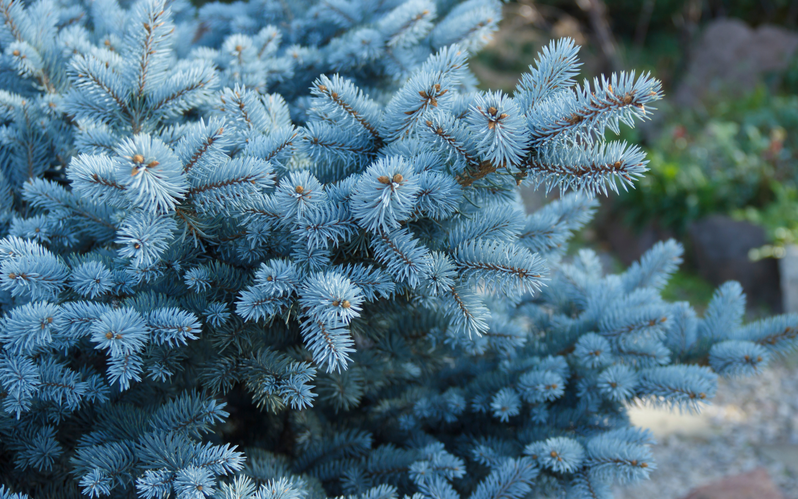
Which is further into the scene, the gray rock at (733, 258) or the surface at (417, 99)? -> When the gray rock at (733, 258) and the surface at (417, 99) are compared by camera distance, the farther is the gray rock at (733, 258).
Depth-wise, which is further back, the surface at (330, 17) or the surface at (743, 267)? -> Between the surface at (330, 17) and the surface at (743, 267), the object deeper in the scene is the surface at (743, 267).
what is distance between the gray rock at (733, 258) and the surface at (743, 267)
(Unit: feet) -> Straight-line distance, the gray rock at (733, 258) to the surface at (743, 267): 0.1 ft.
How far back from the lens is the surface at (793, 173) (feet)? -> The camera depth at the surface at (793, 173) is 5.9 ft.
